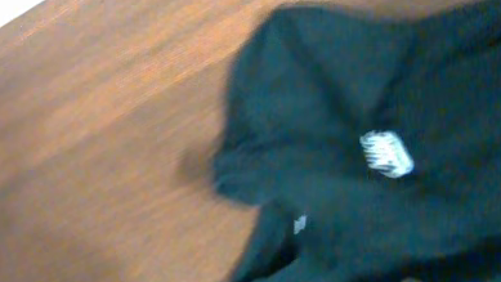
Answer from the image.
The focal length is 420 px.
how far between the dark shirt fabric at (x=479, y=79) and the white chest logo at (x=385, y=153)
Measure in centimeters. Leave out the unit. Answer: 9.0
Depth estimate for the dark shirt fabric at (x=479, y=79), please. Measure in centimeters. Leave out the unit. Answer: 31.1
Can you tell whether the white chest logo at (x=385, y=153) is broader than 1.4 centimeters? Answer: yes
